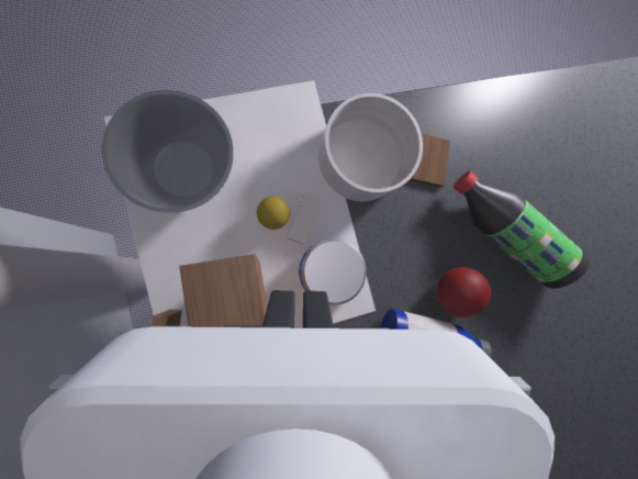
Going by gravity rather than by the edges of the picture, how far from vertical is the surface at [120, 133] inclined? 17°.
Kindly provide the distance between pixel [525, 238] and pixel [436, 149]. 0.170 metres.
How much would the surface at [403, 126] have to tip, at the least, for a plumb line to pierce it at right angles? 89°.
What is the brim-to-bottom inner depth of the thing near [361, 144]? 0.059 metres.
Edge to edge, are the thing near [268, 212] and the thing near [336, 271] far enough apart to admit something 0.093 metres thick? No.
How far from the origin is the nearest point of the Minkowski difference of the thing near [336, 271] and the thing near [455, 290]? 0.102 metres.
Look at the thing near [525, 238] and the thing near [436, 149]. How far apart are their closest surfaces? 0.013 metres.
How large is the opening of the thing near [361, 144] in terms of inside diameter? 0.116 metres.
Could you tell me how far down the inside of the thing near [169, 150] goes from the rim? 0.064 metres.
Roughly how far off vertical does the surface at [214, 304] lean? 90°.
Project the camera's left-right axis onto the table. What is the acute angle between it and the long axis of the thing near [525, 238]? 39°.
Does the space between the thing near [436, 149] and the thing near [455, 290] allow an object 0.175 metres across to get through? No.
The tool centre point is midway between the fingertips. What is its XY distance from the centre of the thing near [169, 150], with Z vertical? 0.192 metres.
